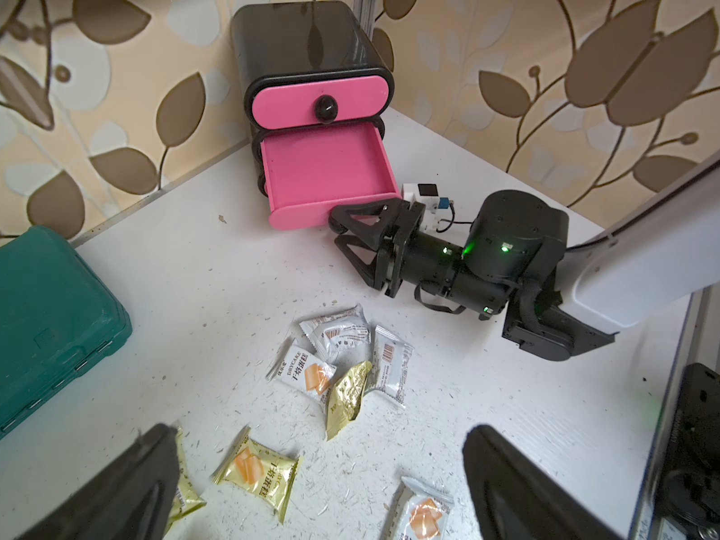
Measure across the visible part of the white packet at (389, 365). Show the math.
Actual span ≈ 4.1 cm
Opposite edges: (373, 363), (406, 369)
Span in the image = √((406 - 373)² + (369 - 363)²) = 34 px
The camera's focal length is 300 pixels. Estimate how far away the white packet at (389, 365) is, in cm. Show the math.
Depth = focal length · actual span / span in the image = 300 · 4.1 / 34 = 36.2 cm
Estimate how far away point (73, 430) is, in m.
0.322
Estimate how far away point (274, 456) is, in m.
0.309
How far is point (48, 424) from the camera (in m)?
0.324
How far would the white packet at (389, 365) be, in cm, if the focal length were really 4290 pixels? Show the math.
Depth = focal length · actual span / span in the image = 4290 · 4.1 / 34 = 517.3 cm
